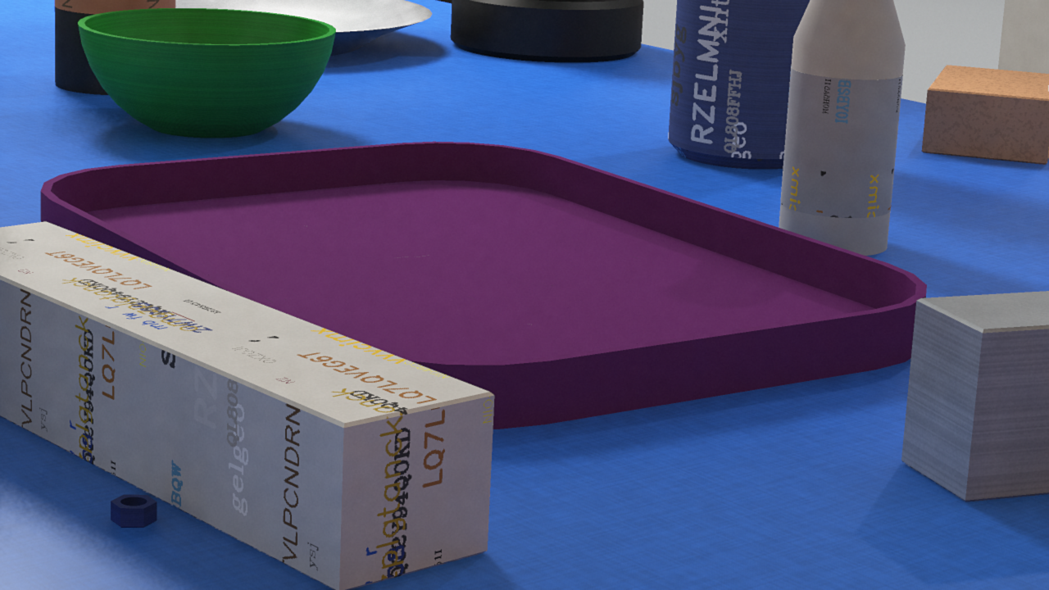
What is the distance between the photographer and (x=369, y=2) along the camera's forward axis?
1.37 meters

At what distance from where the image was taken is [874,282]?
0.77m

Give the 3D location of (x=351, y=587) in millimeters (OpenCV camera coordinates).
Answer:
(-39, 67, 510)

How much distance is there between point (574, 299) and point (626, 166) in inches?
9.85

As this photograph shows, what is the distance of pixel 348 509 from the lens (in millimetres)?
504

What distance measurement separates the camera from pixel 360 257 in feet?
2.63

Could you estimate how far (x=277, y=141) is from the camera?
102.0cm

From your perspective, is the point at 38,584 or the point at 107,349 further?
the point at 107,349

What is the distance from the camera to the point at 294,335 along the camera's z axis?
56.5 centimetres

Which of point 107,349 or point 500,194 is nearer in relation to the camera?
point 107,349

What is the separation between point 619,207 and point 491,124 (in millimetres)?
214

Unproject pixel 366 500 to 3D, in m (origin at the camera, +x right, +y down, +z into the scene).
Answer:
(-0.036, 0.046, 0.507)

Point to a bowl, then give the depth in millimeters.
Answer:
(203,72), 982 millimeters

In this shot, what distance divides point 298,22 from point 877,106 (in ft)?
1.11

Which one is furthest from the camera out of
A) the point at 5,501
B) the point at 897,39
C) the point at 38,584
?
the point at 897,39

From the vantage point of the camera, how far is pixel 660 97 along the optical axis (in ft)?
3.90

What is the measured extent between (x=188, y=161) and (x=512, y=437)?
11.69 inches

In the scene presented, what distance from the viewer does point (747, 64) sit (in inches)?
39.05
